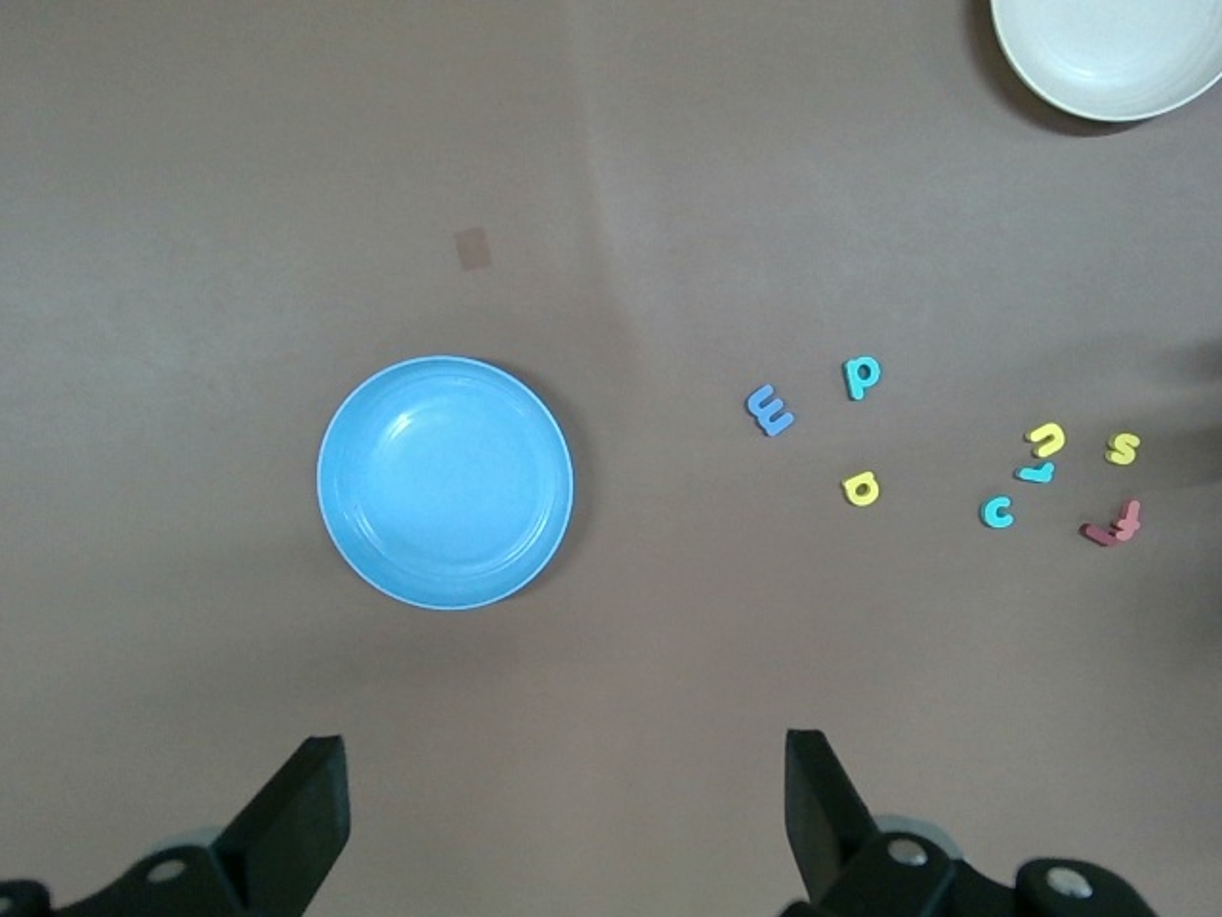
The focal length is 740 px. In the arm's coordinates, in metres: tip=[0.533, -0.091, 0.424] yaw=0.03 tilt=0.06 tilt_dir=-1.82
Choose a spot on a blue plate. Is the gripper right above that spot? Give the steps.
Blue plate: pixel (443, 484)
Where the gripper would land: (612, 467)
Offset right in the picture ≈ -0.134 m
Offset up in the picture ≈ -0.009 m
Picture right, in the arm's axes = (cos(yaw), sin(yaw)) = (cos(0.03), sin(0.03)) = (1.000, 0.030)
Picture up, in the arm's axes = (-sin(yaw), cos(yaw)) = (-0.030, 1.000)
Move = offset right * picture right + offset up * picture up = -0.134 * (1.000, 0.030) + (-0.009) * (-0.030, 1.000) = (-0.134, -0.013) m
Goal = tip + move = (0.533, -0.091) + (-0.134, -0.013) = (0.399, -0.104) m
Distance to move = sqrt((-0.134)^2 + (-0.013)^2) = 0.135 m
Lined up (within 0.02 m)? 0.135 >= 0.02, so no
